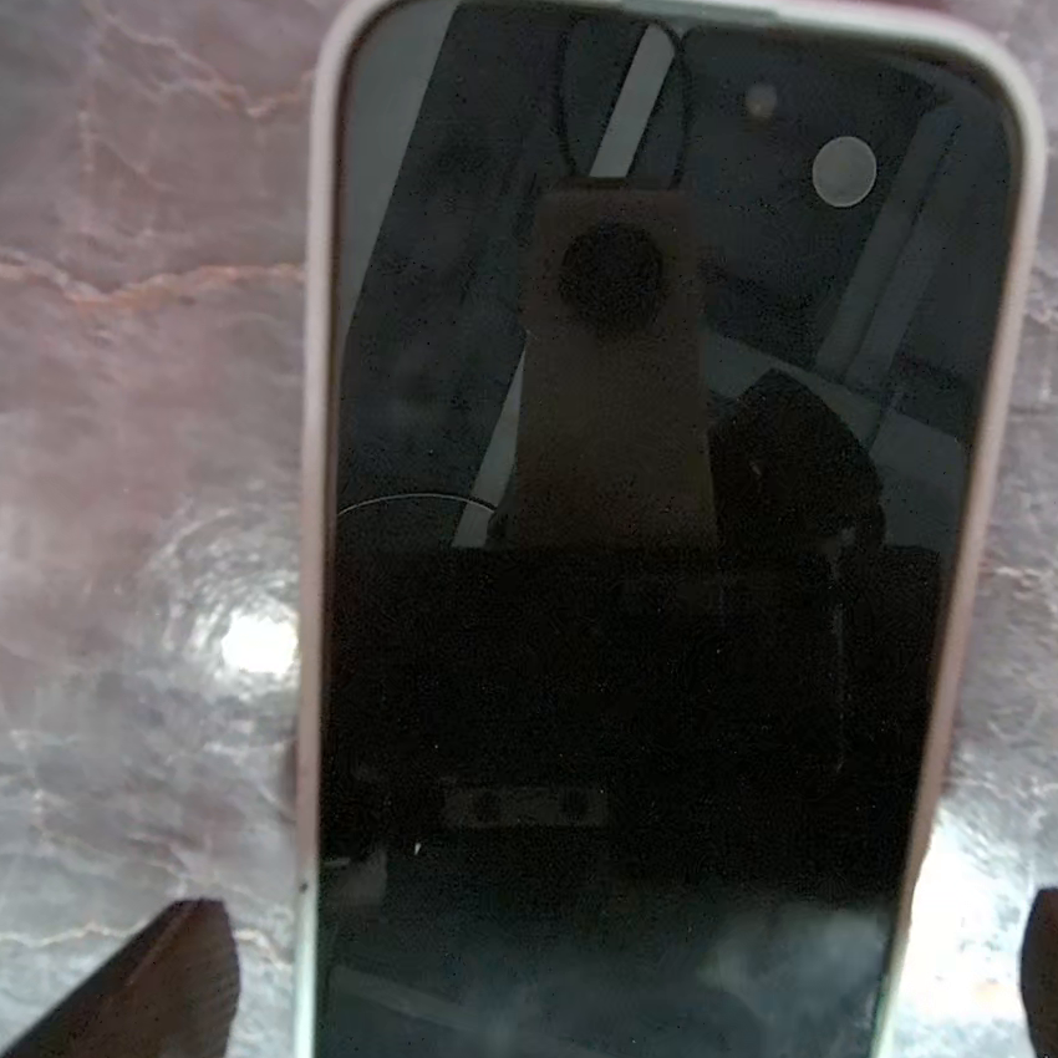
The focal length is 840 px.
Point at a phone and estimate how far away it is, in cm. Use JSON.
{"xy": [675, 207], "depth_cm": 9.1}
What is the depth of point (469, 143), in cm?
8.9
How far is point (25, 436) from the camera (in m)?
0.099
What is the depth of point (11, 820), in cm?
10.7
